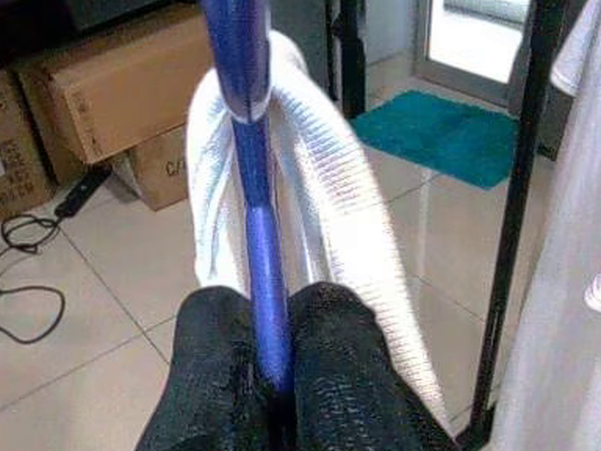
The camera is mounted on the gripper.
Of the surface at 396,384 and the surface at 592,135, the shallower in depth is the surface at 396,384.
From where the picture was taken, the surface at 185,382 is about 71 mm away.
The surface at 340,406 has a depth from the camera of 66 mm.
Along the camera's viewing axis, the surface at 237,324 is 85 mm out.
Measured point to point, the surface at 268,285 and the surface at 564,204 are 744 mm apart.
Measured from the camera, the surface at 564,204 sits behind the surface at 268,285 by 678 mm.
The distance separating the surface at 396,384 and the surface at 340,406 is roughly 11 mm.
